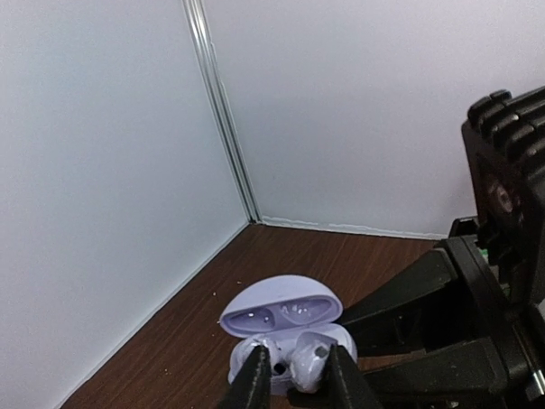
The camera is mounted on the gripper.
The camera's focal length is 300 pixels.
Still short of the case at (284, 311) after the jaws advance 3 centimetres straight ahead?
no
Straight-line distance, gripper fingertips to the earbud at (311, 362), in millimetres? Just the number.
7
